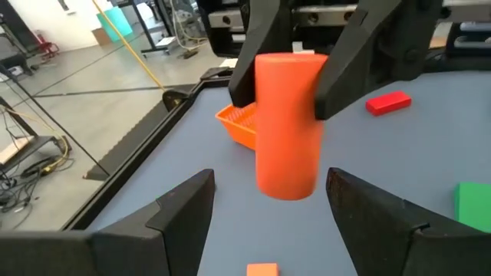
Compared to the green block at column 472, row 192, which way vertically is the red block at column 394, row 100 in the image, down or up?
up

Would the red block at column 394, row 100 need to be nudged right or left to be horizontally centred in the image?
left

Should the robot shift its gripper right or left to make more space between the gripper and the green block at column 472, row 192?
left

